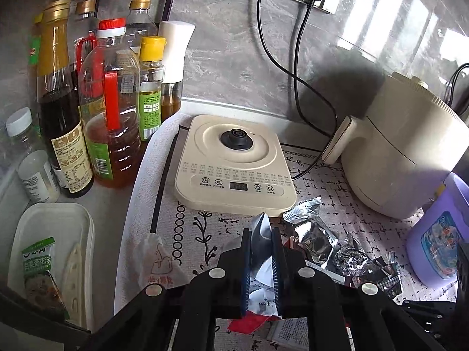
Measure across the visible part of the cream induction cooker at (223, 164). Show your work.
Real span: about 16.9 cm
Endpoints: (180, 159), (289, 174)
Apparent span = sqrt((289 - 180)^2 + (174 - 159)^2) = 110 px
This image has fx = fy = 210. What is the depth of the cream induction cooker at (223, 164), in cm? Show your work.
Depth = focal length * real span / apparent span = 210 * 16.9 / 110 = 32.3 cm
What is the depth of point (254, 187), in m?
0.284
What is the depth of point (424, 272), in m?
0.253
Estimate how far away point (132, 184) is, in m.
0.255
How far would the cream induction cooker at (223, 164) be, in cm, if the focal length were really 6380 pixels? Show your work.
Depth = focal length * real span / apparent span = 6380 * 16.9 / 110 = 980.2 cm
